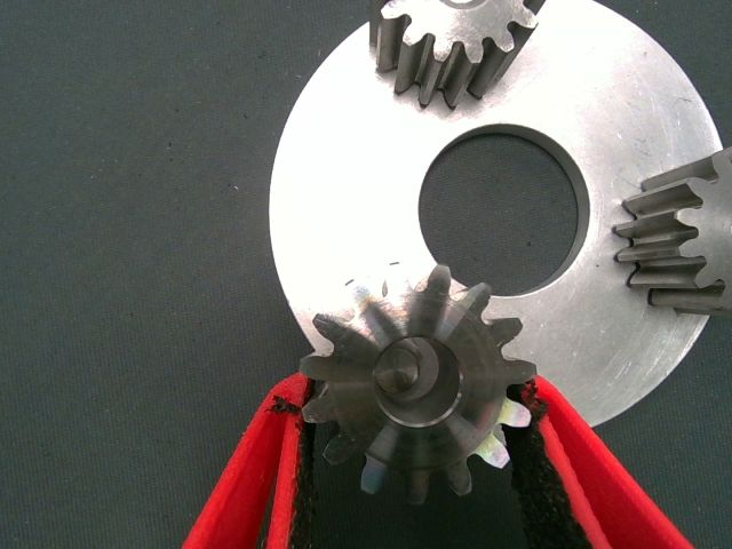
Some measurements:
> Which one is closer up, the round silver plate near (343, 172) or the larger gear near (416, 383)?
the larger gear
> Which one is closer up, the spot at (524, 390) or the spot at (666, 69)?
the spot at (524, 390)
> Which one is closer up, the spot at (507, 308) or the spot at (503, 370)?
the spot at (503, 370)
> Which one is closer up, the spot at (205, 303) or the spot at (496, 71)?
the spot at (496, 71)
